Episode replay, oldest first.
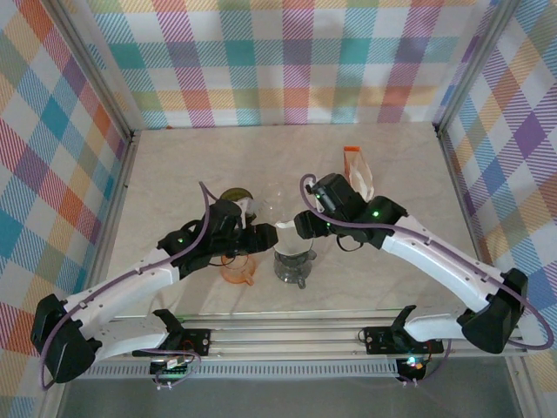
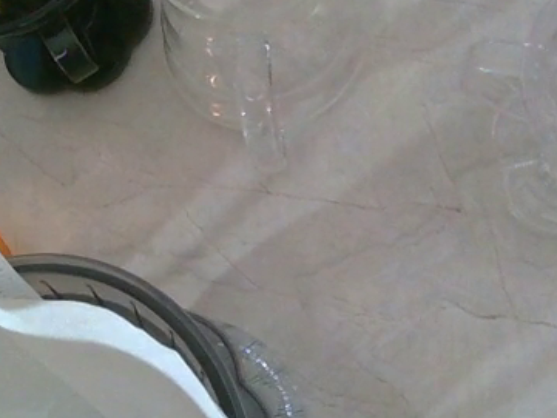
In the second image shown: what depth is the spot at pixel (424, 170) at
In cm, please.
roughly 31.3 cm
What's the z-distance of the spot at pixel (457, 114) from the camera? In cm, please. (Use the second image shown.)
roughly 31.8 cm
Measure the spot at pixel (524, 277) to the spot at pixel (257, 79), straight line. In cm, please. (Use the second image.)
roughly 16.3 cm
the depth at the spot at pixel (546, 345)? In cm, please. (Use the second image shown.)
roughly 28.7 cm
